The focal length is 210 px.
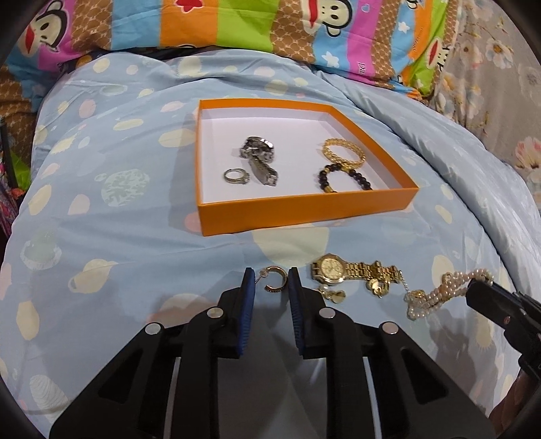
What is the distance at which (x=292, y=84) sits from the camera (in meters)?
0.358

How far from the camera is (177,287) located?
0.113 metres

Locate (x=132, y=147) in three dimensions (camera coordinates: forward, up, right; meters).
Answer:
(0.195, 0.084, -0.162)

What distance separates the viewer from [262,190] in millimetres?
179

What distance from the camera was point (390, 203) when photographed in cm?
17.3

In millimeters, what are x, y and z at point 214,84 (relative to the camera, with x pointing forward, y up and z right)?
(323, 253, -105)

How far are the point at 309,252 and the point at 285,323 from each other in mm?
52

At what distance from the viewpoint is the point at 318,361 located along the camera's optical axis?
0.096 metres

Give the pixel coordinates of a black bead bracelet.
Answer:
(341, 177)

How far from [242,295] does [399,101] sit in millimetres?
761

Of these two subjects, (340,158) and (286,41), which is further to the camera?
(286,41)

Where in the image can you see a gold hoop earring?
(276, 278)

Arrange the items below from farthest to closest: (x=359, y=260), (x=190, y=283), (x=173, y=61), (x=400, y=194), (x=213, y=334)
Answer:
(x=173, y=61) → (x=400, y=194) → (x=359, y=260) → (x=190, y=283) → (x=213, y=334)

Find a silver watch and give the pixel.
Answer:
(256, 161)

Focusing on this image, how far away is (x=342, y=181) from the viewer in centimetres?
20.7

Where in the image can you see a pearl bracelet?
(443, 293)

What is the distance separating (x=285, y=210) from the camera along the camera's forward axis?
0.462ft

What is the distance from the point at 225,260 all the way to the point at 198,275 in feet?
0.065

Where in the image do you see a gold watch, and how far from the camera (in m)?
(352, 271), 0.136 m

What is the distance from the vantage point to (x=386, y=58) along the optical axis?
0.528 m

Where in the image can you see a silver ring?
[236,176]

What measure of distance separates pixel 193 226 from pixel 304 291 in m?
0.091

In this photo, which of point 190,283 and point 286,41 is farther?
point 286,41
